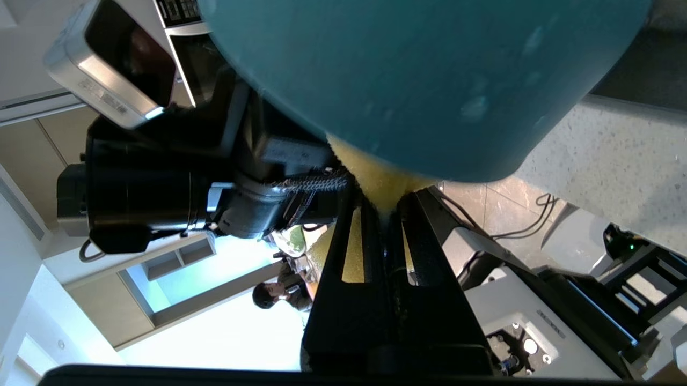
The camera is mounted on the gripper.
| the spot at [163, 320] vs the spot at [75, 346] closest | The spot at [75, 346] |
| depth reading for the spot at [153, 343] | 3.63 m |
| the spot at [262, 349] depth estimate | 3.93 m |
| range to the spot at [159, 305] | 4.15 m |
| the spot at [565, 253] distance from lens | 1.10 m |
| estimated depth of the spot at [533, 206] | 1.46 m |
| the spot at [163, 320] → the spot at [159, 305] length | 0.48 m |
